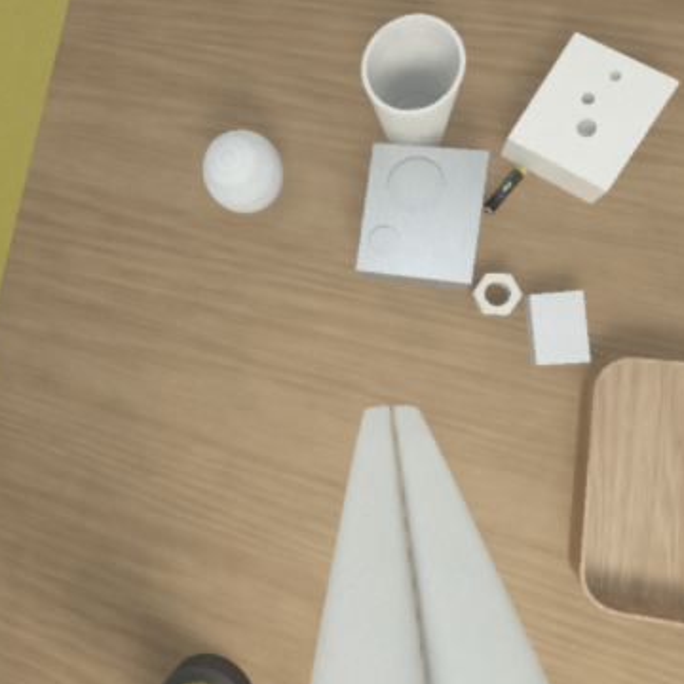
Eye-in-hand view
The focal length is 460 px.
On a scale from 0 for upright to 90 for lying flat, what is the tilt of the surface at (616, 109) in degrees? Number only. 90
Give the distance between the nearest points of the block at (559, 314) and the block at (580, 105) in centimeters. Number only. 7
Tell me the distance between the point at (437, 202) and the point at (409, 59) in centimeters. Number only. 11
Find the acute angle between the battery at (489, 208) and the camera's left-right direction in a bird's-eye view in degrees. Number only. 50
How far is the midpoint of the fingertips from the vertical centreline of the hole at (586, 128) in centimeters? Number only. 22
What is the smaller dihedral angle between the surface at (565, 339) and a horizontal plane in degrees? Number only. 0
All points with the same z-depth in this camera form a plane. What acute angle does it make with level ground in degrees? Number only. 10
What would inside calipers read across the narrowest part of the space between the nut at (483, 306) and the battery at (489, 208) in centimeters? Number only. 5
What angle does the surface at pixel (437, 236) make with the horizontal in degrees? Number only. 0
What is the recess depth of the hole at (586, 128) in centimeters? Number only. 2
